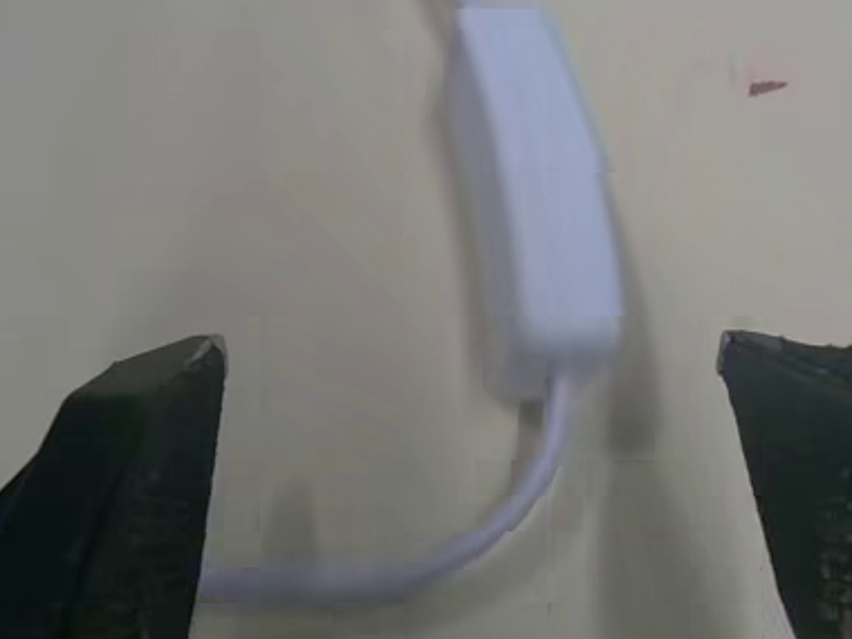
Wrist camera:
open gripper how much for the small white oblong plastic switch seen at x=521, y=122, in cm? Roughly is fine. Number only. 2
